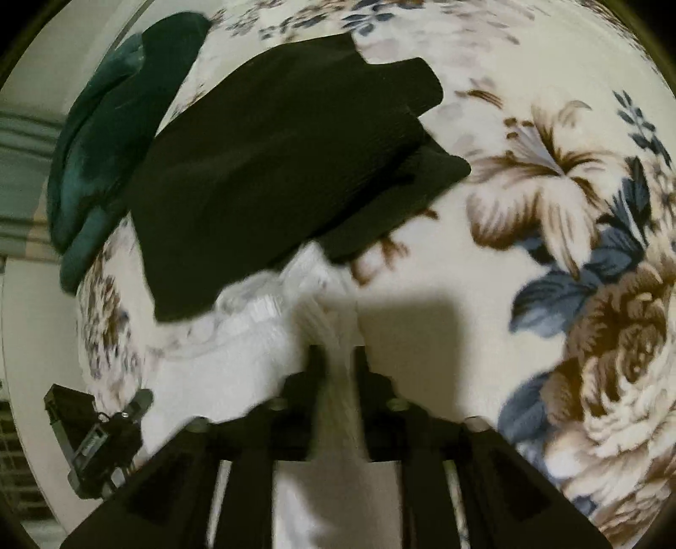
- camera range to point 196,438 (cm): 5.8
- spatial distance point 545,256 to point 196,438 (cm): 16.1
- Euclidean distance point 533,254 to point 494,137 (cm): 7.1
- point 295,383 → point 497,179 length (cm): 13.9
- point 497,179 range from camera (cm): 11.3
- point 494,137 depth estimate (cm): 11.3
